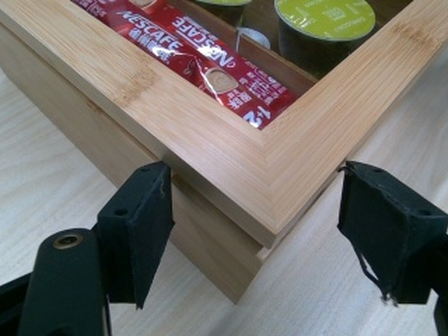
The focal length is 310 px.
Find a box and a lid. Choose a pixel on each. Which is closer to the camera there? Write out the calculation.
Box: pixel (136, 116), depth ~ 9.3 cm
Lid: pixel (332, 20), depth ~ 15.1 cm
Compare the depths: 9.3 < 15.1
Closer: box
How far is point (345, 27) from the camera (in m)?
0.150
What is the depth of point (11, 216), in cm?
16.7
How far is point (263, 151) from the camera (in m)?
0.084
